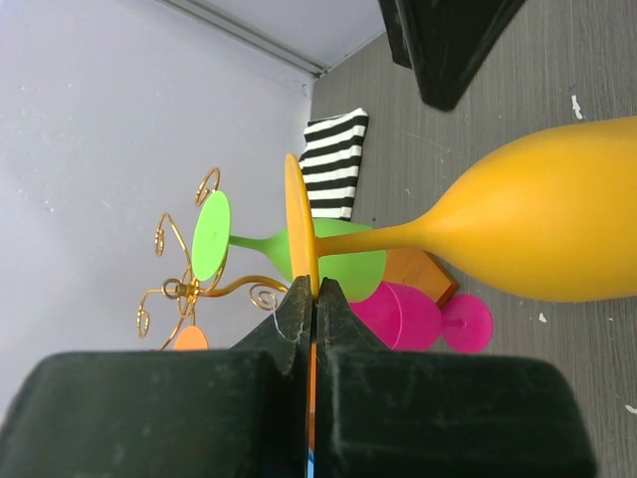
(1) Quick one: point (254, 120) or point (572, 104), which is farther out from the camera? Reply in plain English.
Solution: My answer is point (254, 120).
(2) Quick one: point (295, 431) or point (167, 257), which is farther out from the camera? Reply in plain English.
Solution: My answer is point (167, 257).
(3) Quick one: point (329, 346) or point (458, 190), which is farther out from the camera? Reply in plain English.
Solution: My answer is point (458, 190).
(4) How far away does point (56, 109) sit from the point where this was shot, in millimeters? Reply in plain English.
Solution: About 636 millimeters from the camera.
